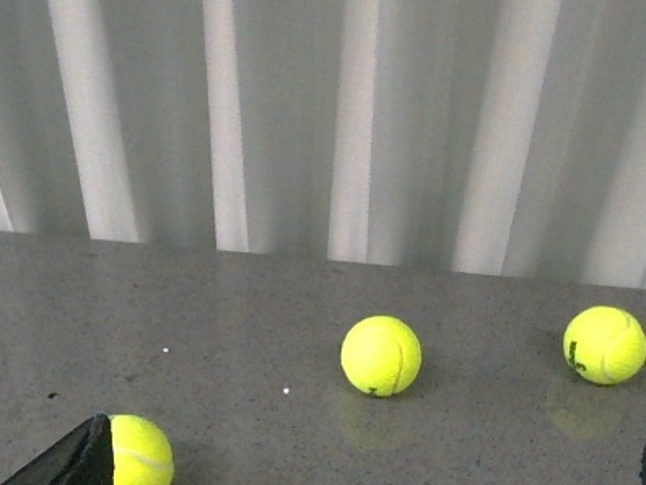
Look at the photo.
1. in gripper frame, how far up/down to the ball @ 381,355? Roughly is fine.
Down: 9 in.
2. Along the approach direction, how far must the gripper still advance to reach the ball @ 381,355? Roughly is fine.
14 in.
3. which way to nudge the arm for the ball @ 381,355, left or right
Right.
